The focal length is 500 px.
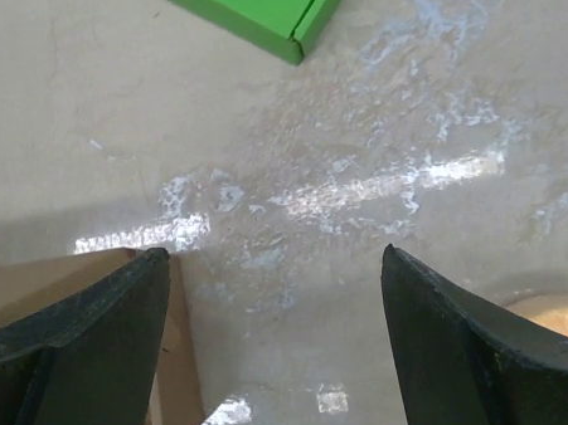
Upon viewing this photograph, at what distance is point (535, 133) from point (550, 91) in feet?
0.07

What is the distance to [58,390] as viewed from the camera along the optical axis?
75mm

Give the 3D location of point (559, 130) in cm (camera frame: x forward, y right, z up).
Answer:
(24.2, 13.6, 4.1)

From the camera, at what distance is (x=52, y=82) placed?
29.5 centimetres

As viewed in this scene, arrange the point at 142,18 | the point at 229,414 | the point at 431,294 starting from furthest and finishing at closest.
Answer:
1. the point at 142,18
2. the point at 229,414
3. the point at 431,294

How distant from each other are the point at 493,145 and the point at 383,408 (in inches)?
5.61

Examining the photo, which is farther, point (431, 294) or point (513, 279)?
point (513, 279)

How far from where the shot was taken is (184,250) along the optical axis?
0.27 m

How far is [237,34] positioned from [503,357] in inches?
9.55

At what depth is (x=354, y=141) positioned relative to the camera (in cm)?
26.0

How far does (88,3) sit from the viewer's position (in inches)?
11.57

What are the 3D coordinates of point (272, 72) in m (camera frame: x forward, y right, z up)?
(0.270, -0.006, 0.077)

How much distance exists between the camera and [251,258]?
26.6 centimetres

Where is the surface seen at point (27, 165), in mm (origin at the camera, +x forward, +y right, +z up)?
(295, -155, 29)

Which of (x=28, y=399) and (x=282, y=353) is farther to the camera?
(x=282, y=353)

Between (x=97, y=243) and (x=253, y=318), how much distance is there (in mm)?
101

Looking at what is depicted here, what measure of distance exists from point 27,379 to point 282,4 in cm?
22.3

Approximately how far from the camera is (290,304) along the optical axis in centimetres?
26.1

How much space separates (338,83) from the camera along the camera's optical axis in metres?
0.26

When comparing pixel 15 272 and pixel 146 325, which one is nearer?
pixel 146 325

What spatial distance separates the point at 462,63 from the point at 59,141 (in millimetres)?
231

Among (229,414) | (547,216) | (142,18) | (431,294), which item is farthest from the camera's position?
(142,18)

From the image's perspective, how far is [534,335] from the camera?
0.271 ft
